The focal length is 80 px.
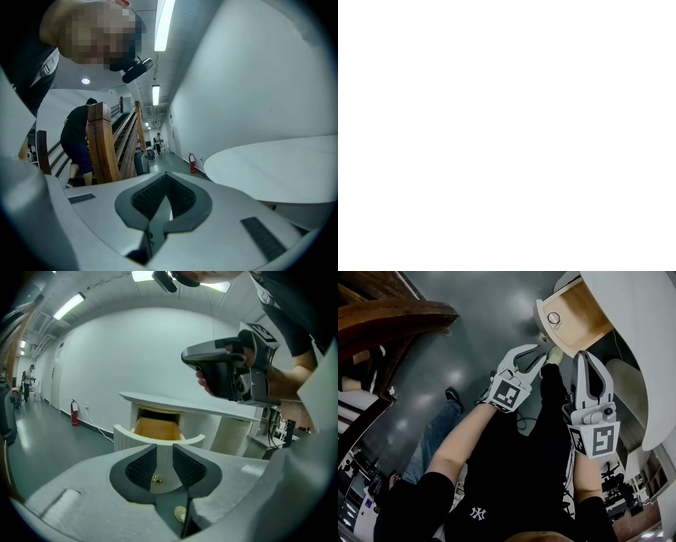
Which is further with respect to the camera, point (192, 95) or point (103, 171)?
point (192, 95)

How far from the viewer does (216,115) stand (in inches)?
37.02

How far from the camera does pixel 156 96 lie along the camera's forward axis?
2.38 meters

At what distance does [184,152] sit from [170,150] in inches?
87.26

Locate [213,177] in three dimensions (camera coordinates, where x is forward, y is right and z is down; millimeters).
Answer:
(243, 156, 150)

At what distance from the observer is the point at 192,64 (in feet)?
3.60

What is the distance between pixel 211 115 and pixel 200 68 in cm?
75.6

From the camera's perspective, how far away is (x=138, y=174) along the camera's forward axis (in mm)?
1662

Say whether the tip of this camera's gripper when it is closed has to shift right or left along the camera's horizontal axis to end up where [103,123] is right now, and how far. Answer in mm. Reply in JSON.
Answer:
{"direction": "left", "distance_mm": 501}

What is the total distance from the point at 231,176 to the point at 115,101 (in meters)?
5.34

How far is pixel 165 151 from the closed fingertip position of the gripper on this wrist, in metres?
4.61

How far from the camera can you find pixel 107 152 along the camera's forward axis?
1.649ft

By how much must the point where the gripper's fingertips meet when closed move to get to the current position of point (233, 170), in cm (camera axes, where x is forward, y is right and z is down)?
(13.1, 24.5, 8.2)

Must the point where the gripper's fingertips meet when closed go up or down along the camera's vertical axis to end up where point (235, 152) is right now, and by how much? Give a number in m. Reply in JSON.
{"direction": "down", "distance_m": 0.054}

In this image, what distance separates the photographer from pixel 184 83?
160.5 centimetres

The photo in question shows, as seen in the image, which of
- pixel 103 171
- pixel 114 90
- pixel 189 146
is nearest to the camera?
pixel 103 171

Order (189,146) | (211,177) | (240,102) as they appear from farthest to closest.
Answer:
(189,146), (240,102), (211,177)

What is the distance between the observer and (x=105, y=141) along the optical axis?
1.679ft

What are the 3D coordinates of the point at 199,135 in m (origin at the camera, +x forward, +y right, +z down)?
(1.454, 0.573, 0.011)

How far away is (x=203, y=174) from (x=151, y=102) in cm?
328.8

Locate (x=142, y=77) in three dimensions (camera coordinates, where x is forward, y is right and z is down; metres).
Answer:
(1.792, -0.739, -1.532)

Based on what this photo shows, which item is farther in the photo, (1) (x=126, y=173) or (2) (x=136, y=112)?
(2) (x=136, y=112)

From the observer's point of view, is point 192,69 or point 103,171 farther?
point 192,69

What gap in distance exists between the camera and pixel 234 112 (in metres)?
0.68

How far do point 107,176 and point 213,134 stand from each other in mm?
1315

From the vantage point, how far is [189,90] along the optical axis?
1.47 metres

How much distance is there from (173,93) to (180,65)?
0.94 m
